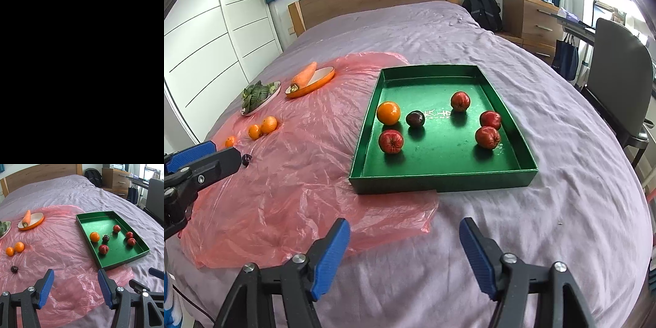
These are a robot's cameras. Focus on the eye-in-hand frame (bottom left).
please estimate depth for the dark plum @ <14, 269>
0.253 metres
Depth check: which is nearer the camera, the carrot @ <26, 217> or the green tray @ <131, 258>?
The green tray
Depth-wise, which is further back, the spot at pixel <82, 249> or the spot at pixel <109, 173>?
The spot at pixel <109, 173>
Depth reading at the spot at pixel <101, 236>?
0.374 metres
